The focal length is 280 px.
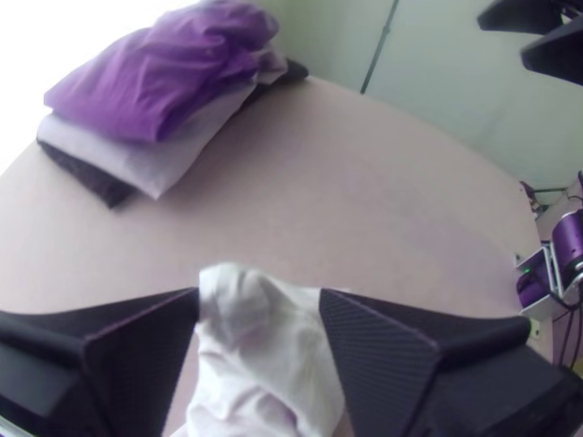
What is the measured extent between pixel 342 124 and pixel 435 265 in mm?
207

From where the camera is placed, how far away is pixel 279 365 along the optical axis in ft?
0.359

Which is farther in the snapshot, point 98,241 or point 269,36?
point 269,36

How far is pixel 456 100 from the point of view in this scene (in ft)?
4.117

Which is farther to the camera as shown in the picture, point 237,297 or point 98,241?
point 98,241

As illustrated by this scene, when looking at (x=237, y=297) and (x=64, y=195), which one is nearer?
(x=237, y=297)

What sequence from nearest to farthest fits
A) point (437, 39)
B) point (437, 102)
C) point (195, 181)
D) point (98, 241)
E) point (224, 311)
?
point (224, 311) → point (98, 241) → point (195, 181) → point (437, 39) → point (437, 102)

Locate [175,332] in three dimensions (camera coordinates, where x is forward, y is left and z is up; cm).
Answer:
(7.6, 3.5, -3.6)

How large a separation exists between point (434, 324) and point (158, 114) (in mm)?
196

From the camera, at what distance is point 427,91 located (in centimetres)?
129.9

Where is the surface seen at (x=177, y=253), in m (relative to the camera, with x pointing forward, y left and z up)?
(0.202, 0.087, -0.027)

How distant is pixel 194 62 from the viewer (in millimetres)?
207

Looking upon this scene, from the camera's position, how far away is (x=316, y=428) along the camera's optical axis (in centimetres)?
10.7

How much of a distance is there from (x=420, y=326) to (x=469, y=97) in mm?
1639

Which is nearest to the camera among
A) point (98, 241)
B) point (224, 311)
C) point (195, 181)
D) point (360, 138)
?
point (224, 311)

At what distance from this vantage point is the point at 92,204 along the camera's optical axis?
20.6 cm

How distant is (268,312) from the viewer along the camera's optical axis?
4.53 inches

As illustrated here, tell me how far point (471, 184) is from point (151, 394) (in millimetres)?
432

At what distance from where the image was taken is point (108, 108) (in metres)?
0.169

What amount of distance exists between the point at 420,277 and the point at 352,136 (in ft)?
0.619

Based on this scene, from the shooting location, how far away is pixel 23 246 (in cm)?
16.3

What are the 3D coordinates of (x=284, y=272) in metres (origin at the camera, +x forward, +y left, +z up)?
(0.213, 0.005, -0.042)

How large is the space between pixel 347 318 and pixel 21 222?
29.0 cm
